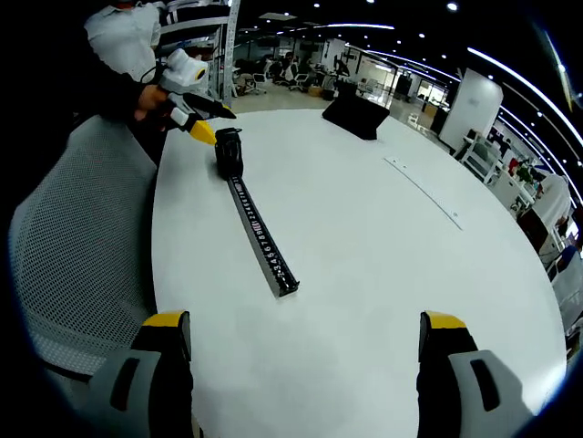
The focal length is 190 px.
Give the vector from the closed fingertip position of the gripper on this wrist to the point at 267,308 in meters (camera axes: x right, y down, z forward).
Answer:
(-0.039, 0.034, 0.076)

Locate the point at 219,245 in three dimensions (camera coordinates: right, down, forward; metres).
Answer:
(-0.108, 0.030, 0.248)

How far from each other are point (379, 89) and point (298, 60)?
2437 millimetres

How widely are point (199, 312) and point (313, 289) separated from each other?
5.49 inches

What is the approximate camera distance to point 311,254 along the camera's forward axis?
0.258 m

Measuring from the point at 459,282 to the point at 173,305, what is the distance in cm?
44.9

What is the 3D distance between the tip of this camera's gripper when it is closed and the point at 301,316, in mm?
87

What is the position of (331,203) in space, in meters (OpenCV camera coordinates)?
(0.056, -0.036, 0.333)

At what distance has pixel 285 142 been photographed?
47.1 cm

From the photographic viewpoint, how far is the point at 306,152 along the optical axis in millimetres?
447

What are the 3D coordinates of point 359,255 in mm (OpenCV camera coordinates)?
(87, 46, 266)

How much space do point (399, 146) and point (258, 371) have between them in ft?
2.457

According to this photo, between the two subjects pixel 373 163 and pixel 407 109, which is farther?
pixel 407 109

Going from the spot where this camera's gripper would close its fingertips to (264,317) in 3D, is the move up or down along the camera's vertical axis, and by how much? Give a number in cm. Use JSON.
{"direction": "down", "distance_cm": 4.2}

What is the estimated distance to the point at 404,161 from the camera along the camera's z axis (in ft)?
1.700

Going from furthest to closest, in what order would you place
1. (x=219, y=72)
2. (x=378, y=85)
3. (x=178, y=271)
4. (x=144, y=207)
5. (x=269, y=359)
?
(x=378, y=85)
(x=219, y=72)
(x=144, y=207)
(x=178, y=271)
(x=269, y=359)

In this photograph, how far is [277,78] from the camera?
396.8cm

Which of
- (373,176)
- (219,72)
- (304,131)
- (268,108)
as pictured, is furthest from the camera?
(268,108)

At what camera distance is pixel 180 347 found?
6.5cm

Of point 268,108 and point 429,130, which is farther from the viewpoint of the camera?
point 429,130

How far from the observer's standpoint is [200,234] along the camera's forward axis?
0.839 feet

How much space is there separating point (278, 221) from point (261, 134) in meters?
0.329

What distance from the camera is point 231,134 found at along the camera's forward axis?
1.009 feet

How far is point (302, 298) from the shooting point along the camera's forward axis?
0.215 m

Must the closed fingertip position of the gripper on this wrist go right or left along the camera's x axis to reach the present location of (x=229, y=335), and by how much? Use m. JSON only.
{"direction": "left", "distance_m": 0.079}

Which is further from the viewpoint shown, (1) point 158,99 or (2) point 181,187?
(2) point 181,187

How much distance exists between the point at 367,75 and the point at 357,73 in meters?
0.306
